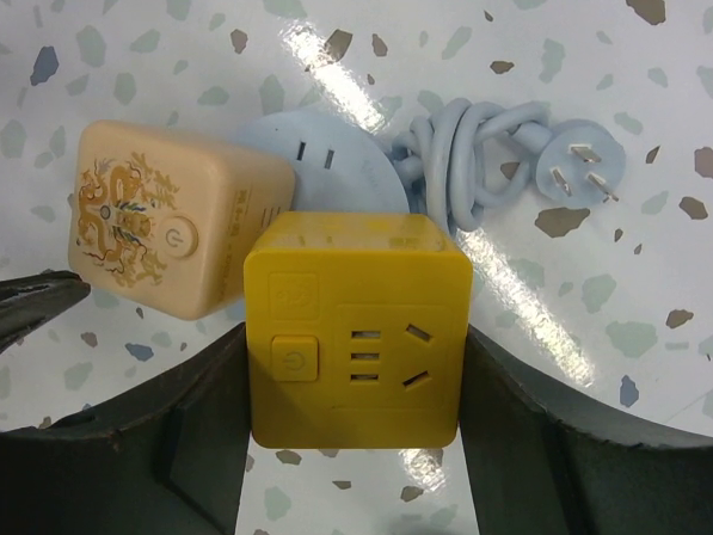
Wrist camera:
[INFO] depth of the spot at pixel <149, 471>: 7.0 cm.
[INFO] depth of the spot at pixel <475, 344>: 12.1 cm.
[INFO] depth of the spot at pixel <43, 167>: 24.8 cm.
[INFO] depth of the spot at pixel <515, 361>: 10.7 cm.
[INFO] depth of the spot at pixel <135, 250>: 15.3 cm.
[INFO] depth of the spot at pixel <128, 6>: 23.4 cm.
